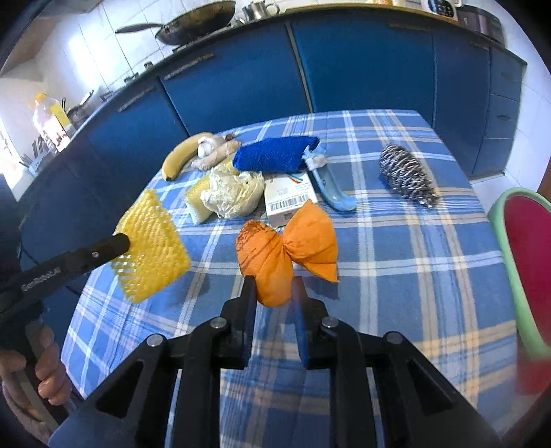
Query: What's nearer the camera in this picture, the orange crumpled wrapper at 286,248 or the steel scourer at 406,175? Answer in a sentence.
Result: Measured from the camera, the closer of the orange crumpled wrapper at 286,248 and the steel scourer at 406,175 is the orange crumpled wrapper.
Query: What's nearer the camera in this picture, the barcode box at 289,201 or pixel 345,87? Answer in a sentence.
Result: Measured from the camera, the closer of the barcode box at 289,201 and pixel 345,87 is the barcode box at 289,201.
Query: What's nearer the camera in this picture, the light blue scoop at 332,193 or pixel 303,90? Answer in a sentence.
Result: Measured from the camera, the closer of the light blue scoop at 332,193 and pixel 303,90 is the light blue scoop at 332,193.
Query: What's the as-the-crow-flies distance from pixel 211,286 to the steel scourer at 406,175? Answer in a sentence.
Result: The distance separating pixel 211,286 and the steel scourer at 406,175 is roughly 20.9 centimeters.
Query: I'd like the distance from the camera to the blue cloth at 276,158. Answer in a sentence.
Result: The blue cloth at 276,158 appears at a camera distance of 21.1 centimeters.
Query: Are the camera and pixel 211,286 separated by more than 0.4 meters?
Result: no
